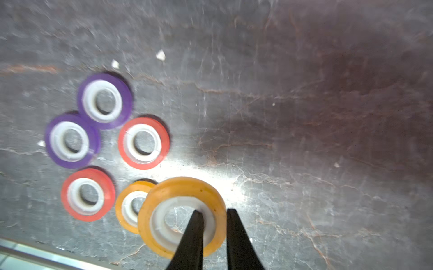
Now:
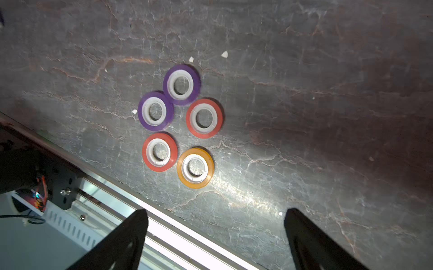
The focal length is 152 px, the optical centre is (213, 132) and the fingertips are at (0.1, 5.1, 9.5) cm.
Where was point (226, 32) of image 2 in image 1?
[158, 24]
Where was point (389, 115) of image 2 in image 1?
[350, 117]
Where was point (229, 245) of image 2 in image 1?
out of view
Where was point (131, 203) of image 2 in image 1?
[59, 265]
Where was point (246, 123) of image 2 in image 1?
[199, 142]
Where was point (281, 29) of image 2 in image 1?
[229, 20]
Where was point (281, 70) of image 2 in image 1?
[234, 72]
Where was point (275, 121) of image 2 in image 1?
[233, 136]
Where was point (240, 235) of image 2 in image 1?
out of view
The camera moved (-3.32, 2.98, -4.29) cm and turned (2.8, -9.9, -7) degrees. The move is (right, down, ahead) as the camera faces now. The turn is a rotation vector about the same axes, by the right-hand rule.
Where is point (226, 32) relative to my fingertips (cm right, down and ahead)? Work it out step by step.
In image 1: (158, 24)
Lens distortion: small
Corrected for the turn = (158, 24) rotated by (-2.8, 9.9, 7) degrees = (199, 35)
Parallax in x = 199 - 226 = -27 px
Pixels from centre = 199 - 213 = -14 px
Depth = (focal length * move right - pixels from centre * move ahead) / parallax = (152 * (-3.32) - (-14) * (-4.29)) / (-27) = (-504.64 - 60.06) / (-27) = -564.7 / (-27) = 20.9 cm
Right of the camera ~ 1.7 cm
Down from the camera ~ -12.9 cm
Offset = (right, down, depth) - fingertips = (1.7, -12.9, 20.9) - (0.1, 5.1, 9.5) = (1.6, -18.0, 11.4) cm
Would closing now pinch that exact spot? no
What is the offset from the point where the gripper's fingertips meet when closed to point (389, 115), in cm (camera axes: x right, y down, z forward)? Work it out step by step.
In image 1: (350, 117)
Lens distortion: small
Corrected for the turn = (350, 117) rotated by (-2.8, 9.9, 7) degrees = (407, 144)
Parallax in y = 144 - 115 = 29 px
Pixels from centre = 144 - 132 = 12 px
Depth = (focal length * move down - pixels from centre * move ahead) / parallax = (152 * 2.98 - 12 * (-4.29)) / 29 = (452.96 - (-51.48)) / 29 = 504.44 / 29 = 17.4 cm
Right of the camera ~ 20.2 cm
Down from the camera ~ -1.7 cm
Offset = (right, down, depth) - fingertips = (20.2, -1.7, 17.4) - (0.1, 5.1, 9.5) = (20.1, -6.8, 7.9) cm
Would closing now pinch that exact spot? no
